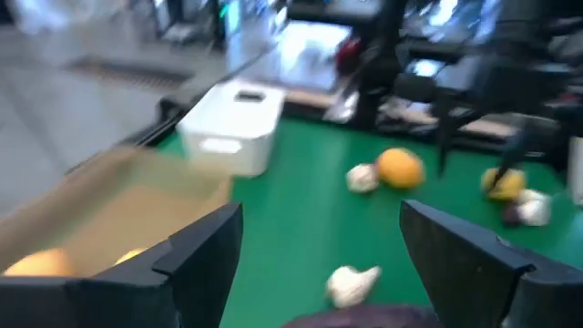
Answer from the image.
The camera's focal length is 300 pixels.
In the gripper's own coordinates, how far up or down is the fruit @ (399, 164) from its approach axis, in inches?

The TCP, moving up or down in the end effector's frame to center on the fruit @ (399, 164), needs to go 3.9 inches down.

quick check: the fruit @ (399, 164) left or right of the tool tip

Pretty sure it's right.

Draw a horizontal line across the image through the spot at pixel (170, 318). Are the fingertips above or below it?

The fingertips appear above the spot at pixel (170, 318) in the image.

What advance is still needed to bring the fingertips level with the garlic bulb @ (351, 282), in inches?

5.7 inches from the fingertips.

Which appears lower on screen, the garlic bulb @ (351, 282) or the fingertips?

The garlic bulb @ (351, 282) is lower in the photo.

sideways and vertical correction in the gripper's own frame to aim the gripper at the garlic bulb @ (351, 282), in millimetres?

You'd move 47 millimetres to the right and 156 millimetres down.

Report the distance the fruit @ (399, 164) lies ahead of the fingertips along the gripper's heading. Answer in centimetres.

About 34.3 centimetres.

